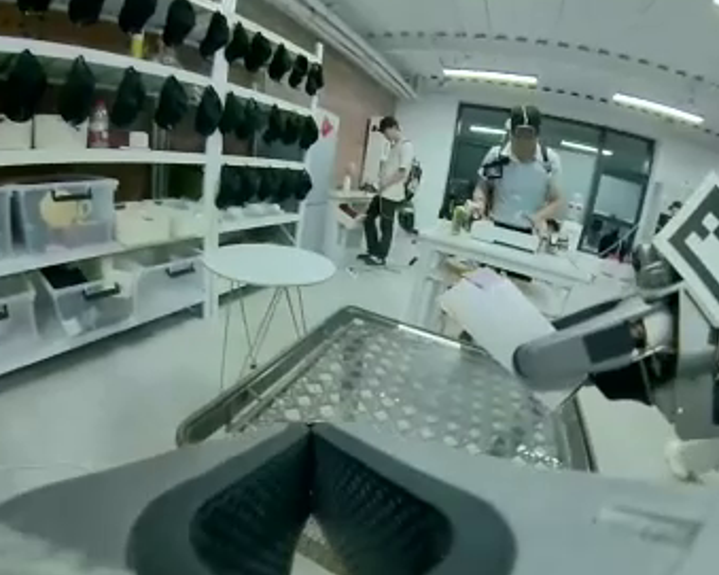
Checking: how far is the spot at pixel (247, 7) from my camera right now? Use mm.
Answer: 1897 mm
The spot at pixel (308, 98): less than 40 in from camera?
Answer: no
